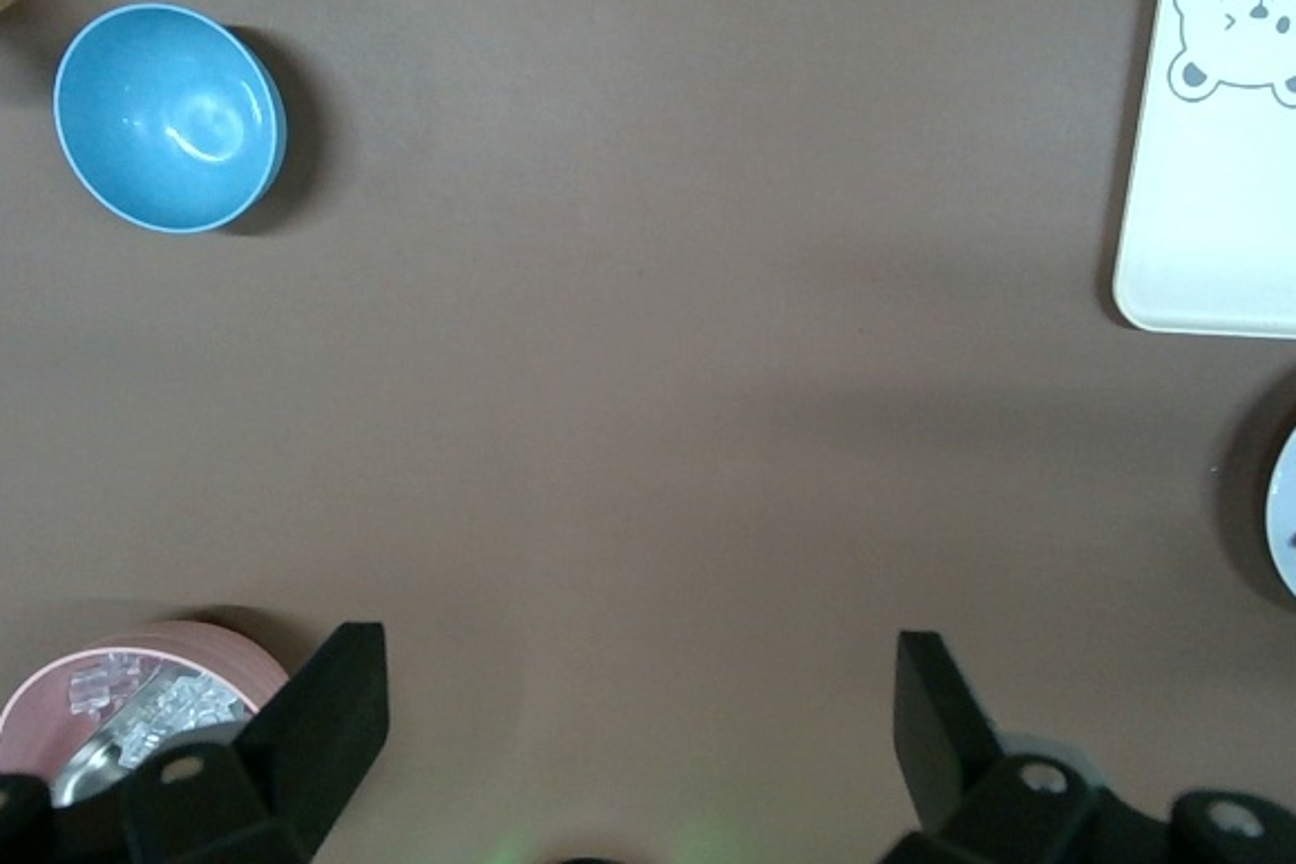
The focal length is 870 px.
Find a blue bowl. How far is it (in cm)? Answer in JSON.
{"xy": [170, 123], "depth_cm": 55.8}
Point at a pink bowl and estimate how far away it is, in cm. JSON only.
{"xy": [36, 728], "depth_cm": 60.4}
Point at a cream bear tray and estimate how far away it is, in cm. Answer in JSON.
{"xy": [1263, 224], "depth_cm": 58.8}
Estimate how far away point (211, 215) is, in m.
0.554
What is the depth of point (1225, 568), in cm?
64.3
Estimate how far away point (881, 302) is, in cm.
59.8
